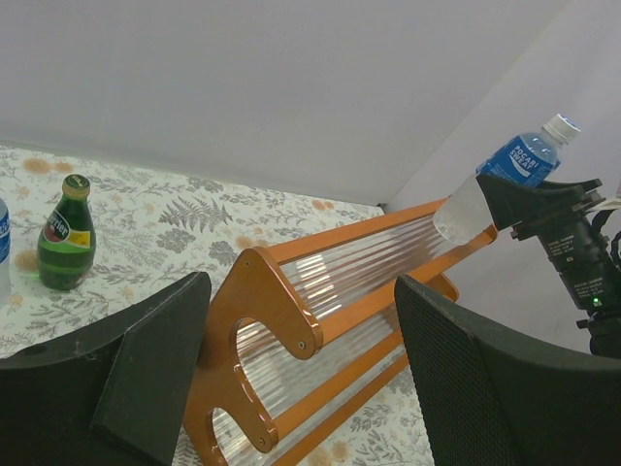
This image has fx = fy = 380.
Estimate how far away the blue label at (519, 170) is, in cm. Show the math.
Actual size: about 6.6 cm
Endpoints: (495, 152), (537, 184)
Size in pixels = sqrt((537 - 495)^2 + (184 - 152)^2) = 53 px
Distance = focal length * actual size / size in pixels = 380 * 6.6 / 53 = 47.3 cm
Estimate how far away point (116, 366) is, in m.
0.08
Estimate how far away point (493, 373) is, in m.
0.07
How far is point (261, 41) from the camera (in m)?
0.69
